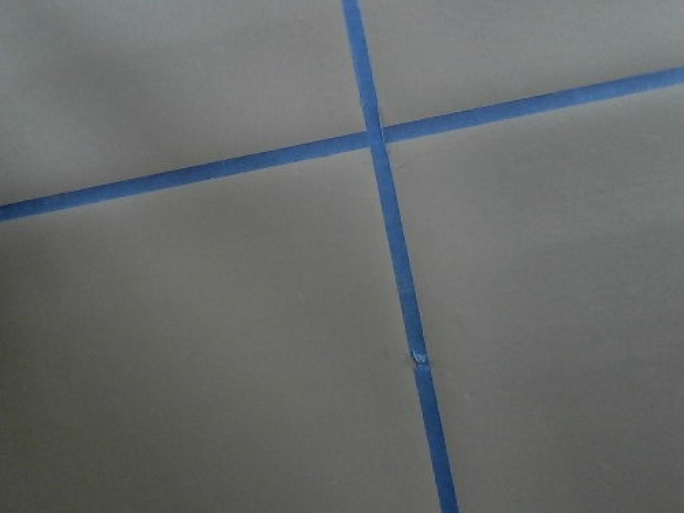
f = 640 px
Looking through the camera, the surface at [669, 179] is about 373 millimetres away.
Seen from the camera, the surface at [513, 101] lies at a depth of 375 millimetres.
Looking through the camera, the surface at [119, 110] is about 381 millimetres away.
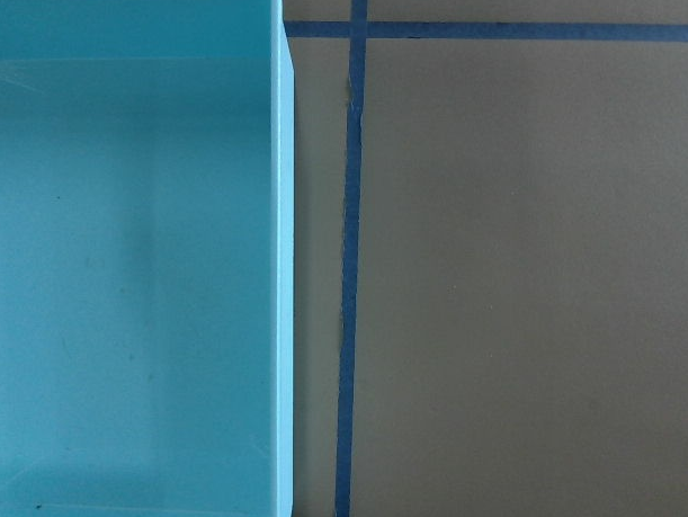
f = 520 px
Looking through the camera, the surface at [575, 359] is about 341 millimetres away.
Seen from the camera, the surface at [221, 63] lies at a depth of 334 millimetres.
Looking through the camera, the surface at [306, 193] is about 341 millimetres away.
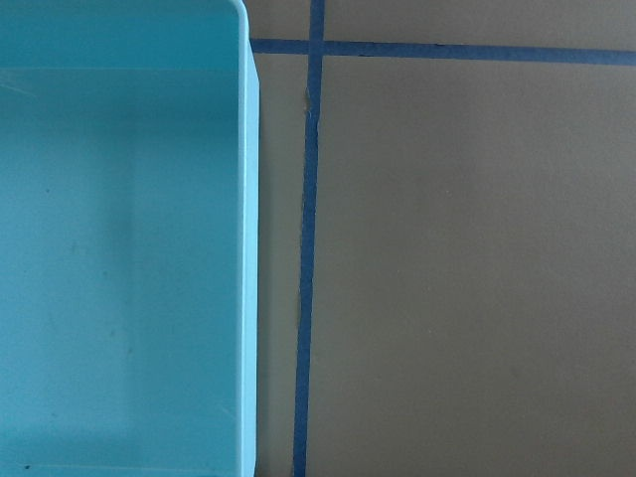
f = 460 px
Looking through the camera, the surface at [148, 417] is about 353 millimetres away.
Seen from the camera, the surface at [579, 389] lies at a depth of 351 millimetres.
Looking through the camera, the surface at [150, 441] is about 354 millimetres away.
